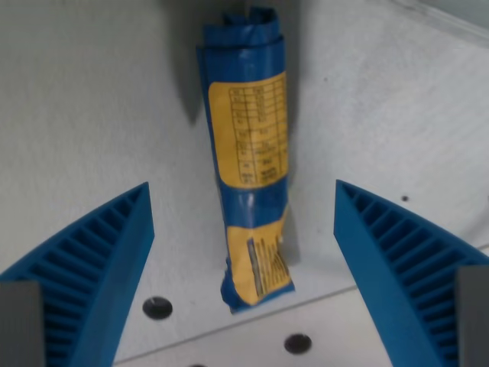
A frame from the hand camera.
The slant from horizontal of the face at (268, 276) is 26 degrees.
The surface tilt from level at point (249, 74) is 6 degrees.
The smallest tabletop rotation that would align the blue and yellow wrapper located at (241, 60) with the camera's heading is 2 degrees.
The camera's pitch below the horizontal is 63 degrees.
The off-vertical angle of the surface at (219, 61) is 55 degrees.
